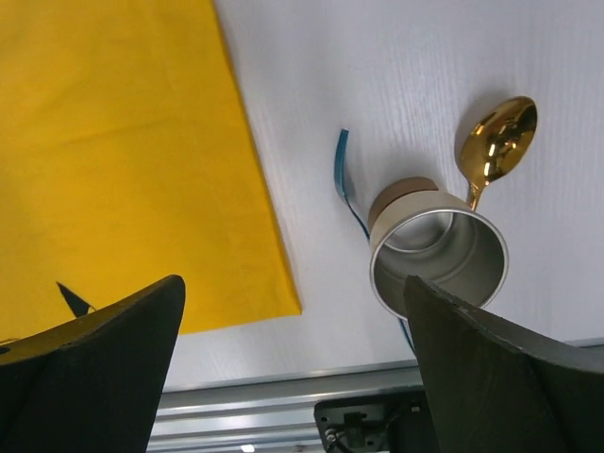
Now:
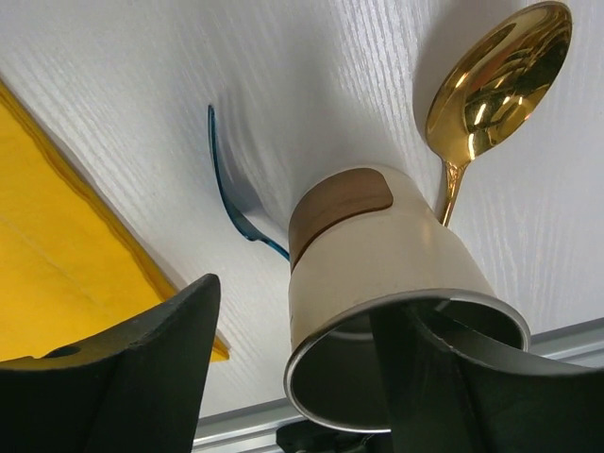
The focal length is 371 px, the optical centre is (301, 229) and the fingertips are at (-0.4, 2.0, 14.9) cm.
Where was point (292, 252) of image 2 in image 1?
[370, 223]
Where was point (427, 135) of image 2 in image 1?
[460, 163]
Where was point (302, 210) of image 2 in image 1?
[380, 197]
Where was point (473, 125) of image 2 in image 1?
[488, 156]
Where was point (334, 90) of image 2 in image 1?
[410, 132]
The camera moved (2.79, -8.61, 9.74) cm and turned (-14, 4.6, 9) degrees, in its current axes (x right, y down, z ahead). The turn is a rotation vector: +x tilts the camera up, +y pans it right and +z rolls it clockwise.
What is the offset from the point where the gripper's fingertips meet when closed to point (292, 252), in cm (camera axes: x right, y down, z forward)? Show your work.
In image 1: (370, 223)
Lens distortion: small
With the camera's turn undone = (370, 223) rotated by (14, -4.6, -9) degrees = (332, 122)
Shift in y = 122 - 252 = -130 px
Pixels from centre = 122 - 229 = -107 px
Depth = (focal length * move down - pixels from centre * move ahead) / shift = (371 * (-8.61) - (-107) * 9.74) / (-130) = (-3194.31 - (-1042.18)) / (-130) = -2152.13 / (-130) = 16.6 cm
Right of the camera = (x - centre x) * depth / focal length = (292 - 301) * 16.6 / 371 = -0.4 cm
Down from the camera = (y - centre y) * depth / focal length = (252 - 229) * 16.6 / 371 = 1.0 cm
From the fingertips = (right, down, depth) - fingertips = (-0.4, 1.0, 16.6) - (-0.4, 2.0, 14.9) = (0.0, -1.0, 1.7) cm
Between the fingers? no
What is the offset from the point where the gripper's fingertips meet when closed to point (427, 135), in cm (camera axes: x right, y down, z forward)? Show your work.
In image 1: (460, 163)
Lens distortion: small
With the camera's turn undone = (460, 163) rotated by (14, -4.6, -9) degrees = (418, 43)
Shift in y = 43 - 135 = -92 px
Pixels from centre = 43 - 229 = -186 px
Depth = (focal length * move down - pixels from centre * move ahead) / shift = (371 * (-8.61) - (-186) * 9.74) / (-92) = (-3194.31 - (-1811.64)) / (-92) = -1382.67 / (-92) = 15.0 cm
Right of the camera = (x - centre x) * depth / focal length = (427 - 301) * 15.0 / 371 = 5.1 cm
Down from the camera = (y - centre y) * depth / focal length = (135 - 229) * 15.0 / 371 = -3.8 cm
From the fingertips = (right, down, depth) - fingertips = (5.1, -3.8, 15.0) - (-0.4, 2.0, 14.9) = (5.5, -5.8, 0.1) cm
Between the fingers? no
